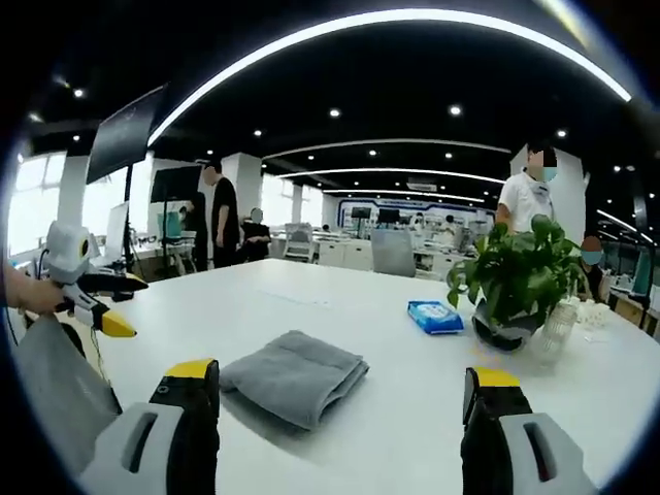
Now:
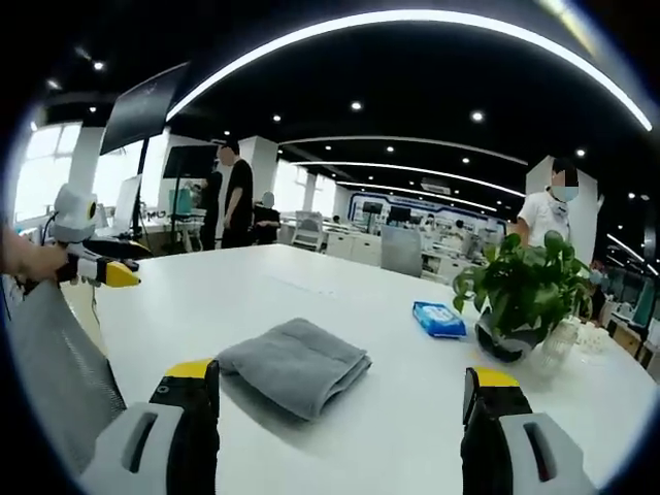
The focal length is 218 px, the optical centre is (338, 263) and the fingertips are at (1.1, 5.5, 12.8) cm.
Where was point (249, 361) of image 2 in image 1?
[246, 377]
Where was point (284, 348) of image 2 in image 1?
[280, 361]
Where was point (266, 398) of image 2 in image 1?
[265, 411]
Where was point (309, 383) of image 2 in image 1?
[306, 393]
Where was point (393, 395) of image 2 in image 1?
[392, 397]
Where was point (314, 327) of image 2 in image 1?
[308, 338]
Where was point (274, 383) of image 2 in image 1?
[272, 396]
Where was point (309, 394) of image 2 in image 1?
[307, 404]
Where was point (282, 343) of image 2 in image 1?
[277, 357]
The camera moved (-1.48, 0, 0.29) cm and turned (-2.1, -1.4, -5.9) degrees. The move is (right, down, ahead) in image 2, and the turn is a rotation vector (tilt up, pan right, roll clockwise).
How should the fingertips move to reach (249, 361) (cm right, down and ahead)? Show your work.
Match in image 1: (246, 377)
Lens distortion: too large to triangulate
Depth by eye ≈ 25.2 cm
Right of the camera ≈ -11.9 cm
Down from the camera ≈ 13.1 cm
Offset = (right, down, depth) - fingertips = (-11.9, 13.1, 25.2) - (1.1, 5.5, 12.8) = (-13.0, 7.6, 12.4) cm
Between the fingers? no
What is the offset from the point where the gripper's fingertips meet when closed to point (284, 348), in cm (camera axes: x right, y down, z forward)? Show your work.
Match in image 1: (280, 361)
Lens distortion: small
Without the rotation = (280, 361) rotated by (2.1, 1.4, 5.9) degrees = (277, 345)
Shift in x = 277 - 284 = -7 px, too small to triangulate
Depth by eye ≈ 29.8 cm
Right of the camera ≈ -8.0 cm
Down from the camera ≈ 12.5 cm
Offset = (right, down, depth) - fingertips = (-8.0, 12.5, 29.8) - (1.1, 5.5, 12.8) = (-9.1, 7.0, 17.0) cm
Between the fingers? no
